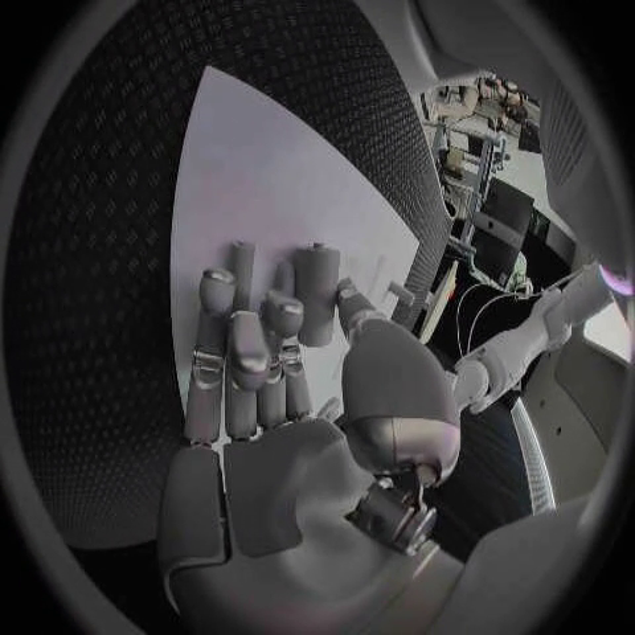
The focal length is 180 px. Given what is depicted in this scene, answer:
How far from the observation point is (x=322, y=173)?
0.390 feet

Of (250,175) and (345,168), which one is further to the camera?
(345,168)

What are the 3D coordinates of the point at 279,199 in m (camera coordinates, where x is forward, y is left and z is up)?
(0.107, 0.021, 0.062)

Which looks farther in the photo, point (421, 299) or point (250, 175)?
point (421, 299)

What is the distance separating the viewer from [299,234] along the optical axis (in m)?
0.130

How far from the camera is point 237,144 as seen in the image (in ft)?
0.250

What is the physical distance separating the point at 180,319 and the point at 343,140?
0.524 feet

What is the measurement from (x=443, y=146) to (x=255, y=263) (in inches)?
55.65

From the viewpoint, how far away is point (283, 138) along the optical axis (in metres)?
0.090

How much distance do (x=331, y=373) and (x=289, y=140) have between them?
0.817 feet

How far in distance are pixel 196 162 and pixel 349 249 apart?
147 mm

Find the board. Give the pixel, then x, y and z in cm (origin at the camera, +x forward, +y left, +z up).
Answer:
(252, 172), at (8.9, 3.5, 6.8)

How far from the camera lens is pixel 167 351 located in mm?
99

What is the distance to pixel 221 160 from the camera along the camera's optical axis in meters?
0.075

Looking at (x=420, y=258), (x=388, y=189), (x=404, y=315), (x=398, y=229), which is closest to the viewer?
(x=388, y=189)

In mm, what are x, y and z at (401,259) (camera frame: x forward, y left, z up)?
(282, -155, 79)

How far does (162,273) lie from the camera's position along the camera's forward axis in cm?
8.1

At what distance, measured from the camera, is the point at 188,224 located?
7.8cm
